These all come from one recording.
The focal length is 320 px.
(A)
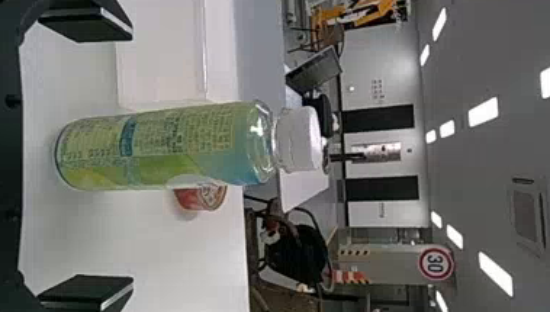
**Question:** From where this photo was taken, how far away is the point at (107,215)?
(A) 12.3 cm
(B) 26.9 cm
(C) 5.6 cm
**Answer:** B

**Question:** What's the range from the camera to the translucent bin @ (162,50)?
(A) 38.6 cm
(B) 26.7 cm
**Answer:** B

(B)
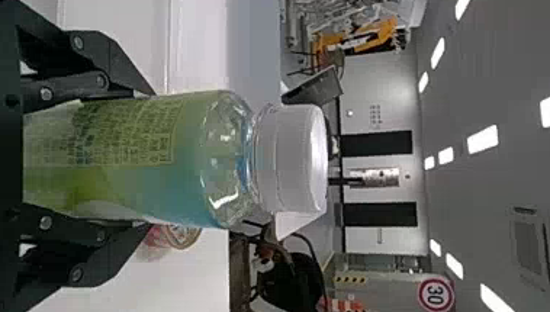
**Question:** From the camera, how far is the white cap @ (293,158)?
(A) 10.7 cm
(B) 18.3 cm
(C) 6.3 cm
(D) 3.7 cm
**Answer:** A

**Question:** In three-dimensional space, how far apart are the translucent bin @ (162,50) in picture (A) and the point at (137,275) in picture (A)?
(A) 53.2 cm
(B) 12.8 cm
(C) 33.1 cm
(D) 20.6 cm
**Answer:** D

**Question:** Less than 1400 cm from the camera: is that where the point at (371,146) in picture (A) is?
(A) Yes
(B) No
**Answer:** A

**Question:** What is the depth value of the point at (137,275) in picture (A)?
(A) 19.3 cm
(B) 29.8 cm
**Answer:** B

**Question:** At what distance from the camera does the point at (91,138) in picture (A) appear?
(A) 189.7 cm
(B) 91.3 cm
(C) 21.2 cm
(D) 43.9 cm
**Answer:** C

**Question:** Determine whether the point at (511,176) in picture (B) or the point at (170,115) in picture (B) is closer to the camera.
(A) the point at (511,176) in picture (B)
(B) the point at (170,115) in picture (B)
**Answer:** B

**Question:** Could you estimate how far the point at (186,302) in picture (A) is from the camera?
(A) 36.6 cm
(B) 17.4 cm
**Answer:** A

